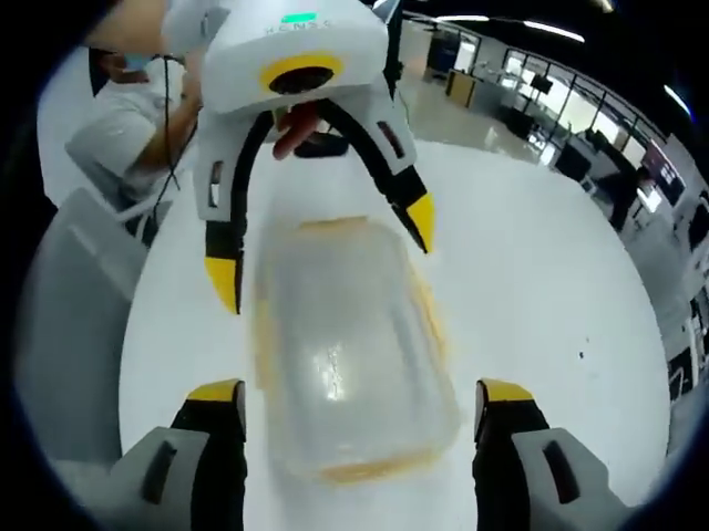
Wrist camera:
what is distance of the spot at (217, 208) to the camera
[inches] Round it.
4 in

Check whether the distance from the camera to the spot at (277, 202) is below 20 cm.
No

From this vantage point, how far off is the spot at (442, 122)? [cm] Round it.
254 cm

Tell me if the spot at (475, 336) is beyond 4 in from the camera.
Yes

